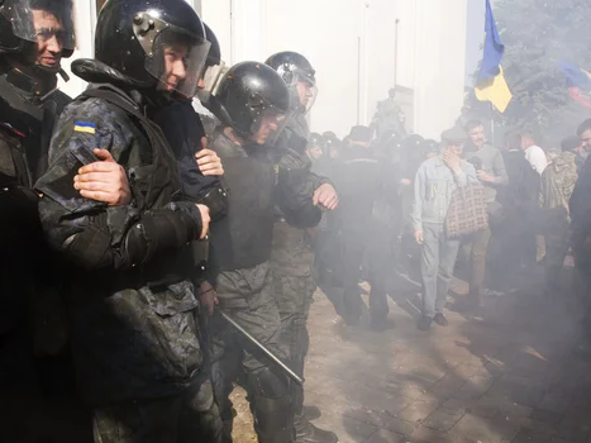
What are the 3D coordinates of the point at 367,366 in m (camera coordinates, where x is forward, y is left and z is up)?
(4.79, -0.61, -1.24)

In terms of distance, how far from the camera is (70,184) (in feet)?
5.98

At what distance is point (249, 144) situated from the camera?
3326 millimetres

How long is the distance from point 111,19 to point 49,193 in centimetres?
89

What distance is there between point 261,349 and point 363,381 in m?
1.73

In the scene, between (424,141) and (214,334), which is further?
(424,141)

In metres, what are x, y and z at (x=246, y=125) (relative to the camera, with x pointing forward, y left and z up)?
(3.26, 0.29, 0.55)

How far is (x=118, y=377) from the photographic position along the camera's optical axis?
1.98 m

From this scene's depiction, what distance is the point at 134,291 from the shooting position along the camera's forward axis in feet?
6.67

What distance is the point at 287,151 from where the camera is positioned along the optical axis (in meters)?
3.70

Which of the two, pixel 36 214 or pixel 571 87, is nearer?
pixel 36 214

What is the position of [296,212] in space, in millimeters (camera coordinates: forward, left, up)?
(3578, -6, 59)

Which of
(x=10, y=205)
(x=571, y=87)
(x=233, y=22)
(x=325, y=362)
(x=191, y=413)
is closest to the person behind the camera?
(x=10, y=205)

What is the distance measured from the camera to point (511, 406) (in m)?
4.01

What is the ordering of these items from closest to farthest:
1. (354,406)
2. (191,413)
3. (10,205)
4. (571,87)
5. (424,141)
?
(10,205)
(191,413)
(354,406)
(424,141)
(571,87)

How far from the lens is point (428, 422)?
3748 millimetres

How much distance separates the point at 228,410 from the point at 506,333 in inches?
130

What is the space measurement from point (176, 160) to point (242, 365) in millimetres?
1381

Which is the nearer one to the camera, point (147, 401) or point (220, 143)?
point (147, 401)

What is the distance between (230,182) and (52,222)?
143 centimetres

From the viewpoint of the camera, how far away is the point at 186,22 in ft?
7.53

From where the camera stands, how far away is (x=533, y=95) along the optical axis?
29503mm

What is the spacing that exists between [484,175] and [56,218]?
6.94 m
